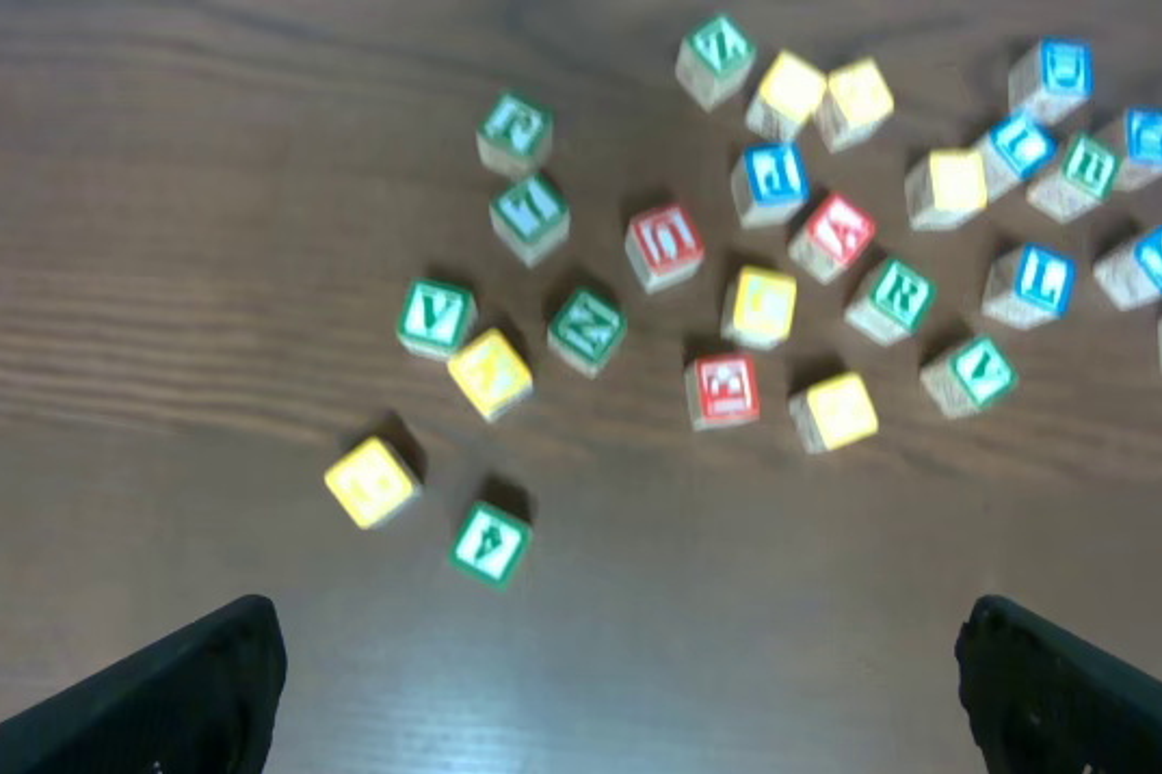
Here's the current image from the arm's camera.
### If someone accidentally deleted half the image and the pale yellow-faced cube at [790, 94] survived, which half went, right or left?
Left.

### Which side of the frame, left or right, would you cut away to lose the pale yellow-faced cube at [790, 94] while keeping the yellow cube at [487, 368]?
Right.

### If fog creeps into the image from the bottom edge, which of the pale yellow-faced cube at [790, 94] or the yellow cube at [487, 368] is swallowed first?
The yellow cube.

